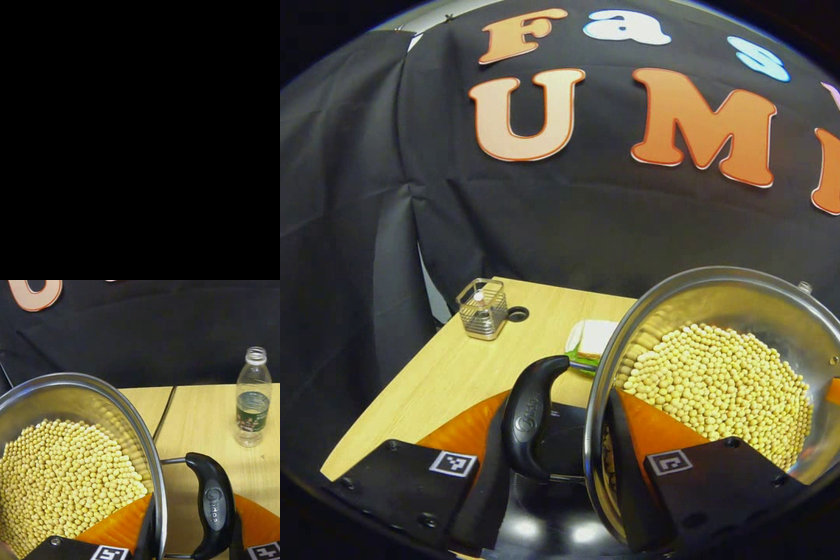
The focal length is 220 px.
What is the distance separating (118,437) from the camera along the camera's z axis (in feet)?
0.69

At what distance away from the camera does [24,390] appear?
0.22m

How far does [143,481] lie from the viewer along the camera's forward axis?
17.8cm

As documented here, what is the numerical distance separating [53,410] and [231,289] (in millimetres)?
526

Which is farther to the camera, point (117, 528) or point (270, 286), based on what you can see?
point (270, 286)

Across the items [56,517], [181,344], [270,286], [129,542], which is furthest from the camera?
[181,344]

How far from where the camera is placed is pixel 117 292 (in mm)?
503

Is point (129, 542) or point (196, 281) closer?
point (129, 542)

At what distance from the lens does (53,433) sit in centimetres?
24.3

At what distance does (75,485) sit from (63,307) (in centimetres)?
62.5

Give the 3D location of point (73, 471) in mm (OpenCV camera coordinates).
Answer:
(-70, 59, 208)

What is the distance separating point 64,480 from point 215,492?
15.7cm

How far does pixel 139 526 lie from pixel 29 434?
0.701 feet

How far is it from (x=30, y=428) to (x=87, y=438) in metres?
0.09

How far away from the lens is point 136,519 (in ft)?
0.33

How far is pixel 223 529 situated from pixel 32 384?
23.5cm

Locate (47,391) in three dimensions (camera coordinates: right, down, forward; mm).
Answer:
(-104, -35, 221)

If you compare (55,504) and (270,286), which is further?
(270,286)

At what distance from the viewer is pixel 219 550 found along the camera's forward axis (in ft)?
0.28

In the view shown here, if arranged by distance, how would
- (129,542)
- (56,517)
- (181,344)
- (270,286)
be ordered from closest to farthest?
1. (129,542)
2. (56,517)
3. (270,286)
4. (181,344)

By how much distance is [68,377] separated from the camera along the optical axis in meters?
0.20

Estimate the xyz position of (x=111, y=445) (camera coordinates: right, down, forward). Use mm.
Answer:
(-29, 29, 216)

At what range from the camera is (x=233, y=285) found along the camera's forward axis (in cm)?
41.4
